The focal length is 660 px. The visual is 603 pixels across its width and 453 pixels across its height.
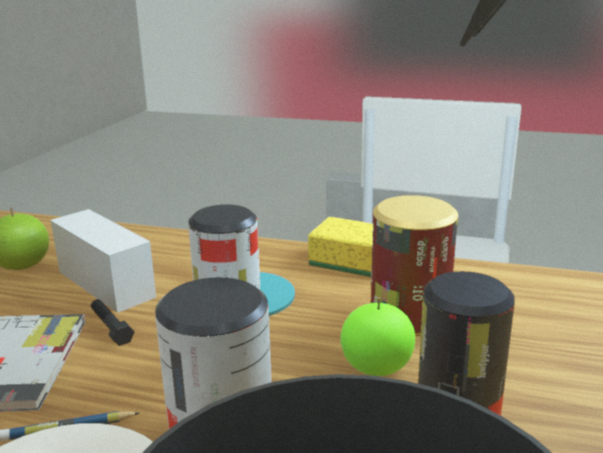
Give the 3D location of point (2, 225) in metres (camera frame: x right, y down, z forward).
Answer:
(-0.320, -0.002, 0.704)

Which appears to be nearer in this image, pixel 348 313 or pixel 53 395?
pixel 53 395

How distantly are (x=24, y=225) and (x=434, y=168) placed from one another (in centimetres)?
133.1

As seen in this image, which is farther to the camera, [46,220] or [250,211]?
[46,220]

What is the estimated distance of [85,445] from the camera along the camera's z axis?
1.471 feet

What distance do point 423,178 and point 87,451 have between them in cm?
153.0

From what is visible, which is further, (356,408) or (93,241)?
(93,241)

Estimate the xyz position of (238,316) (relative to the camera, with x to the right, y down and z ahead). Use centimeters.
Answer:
(-3.9, 5.6, 41.2)

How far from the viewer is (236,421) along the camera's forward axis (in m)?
0.334

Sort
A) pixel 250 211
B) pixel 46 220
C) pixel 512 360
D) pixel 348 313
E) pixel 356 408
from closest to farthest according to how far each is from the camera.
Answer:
pixel 356 408 < pixel 250 211 < pixel 512 360 < pixel 348 313 < pixel 46 220

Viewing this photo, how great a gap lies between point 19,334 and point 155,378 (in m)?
0.144

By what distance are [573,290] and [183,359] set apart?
0.433 m

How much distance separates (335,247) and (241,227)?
229 millimetres

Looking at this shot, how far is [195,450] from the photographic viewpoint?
32.1cm

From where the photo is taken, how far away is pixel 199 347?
0.404m

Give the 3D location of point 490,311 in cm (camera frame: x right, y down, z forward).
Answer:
(10.6, 4.8, 37.0)

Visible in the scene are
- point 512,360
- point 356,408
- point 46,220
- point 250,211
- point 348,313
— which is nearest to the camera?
point 356,408

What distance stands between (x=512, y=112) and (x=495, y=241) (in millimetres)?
365

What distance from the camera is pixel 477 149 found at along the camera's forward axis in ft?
5.873

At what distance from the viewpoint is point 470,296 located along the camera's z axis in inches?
15.02

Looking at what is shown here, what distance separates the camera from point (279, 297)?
654 millimetres

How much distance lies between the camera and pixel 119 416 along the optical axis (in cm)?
48.6

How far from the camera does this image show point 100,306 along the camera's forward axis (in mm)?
622
